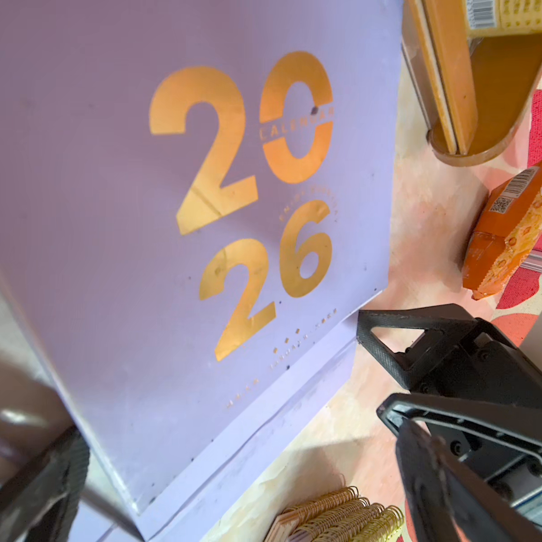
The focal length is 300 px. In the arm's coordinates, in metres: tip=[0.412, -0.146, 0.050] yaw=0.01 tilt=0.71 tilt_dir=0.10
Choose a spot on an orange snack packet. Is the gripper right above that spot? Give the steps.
Orange snack packet: at (522, 202)
Spot straight below the gripper: (188, 381)
Error right in the image ≈ 0.345 m
Error up in the image ≈ 0.020 m
Image right, in the arm's axes = (cos(yaw), sin(yaw)) = (cos(0.01), sin(0.01)) = (1.000, 0.010)
Image up, in the arm's axes = (-sin(yaw), cos(yaw)) = (-0.010, 1.000)
Move = error right × image right + error up × image up = 0.345 × (1.000, 0.010) + 0.020 × (-0.010, 1.000) = (0.345, 0.023) m
Target = tip + move = (0.412, -0.146) + (0.345, 0.023) = (0.757, -0.123) m
Length of the move = √(0.345² + 0.023²) = 0.346 m
Lined up (within 0.02 m)? 0.346 ≥ 0.02, so no
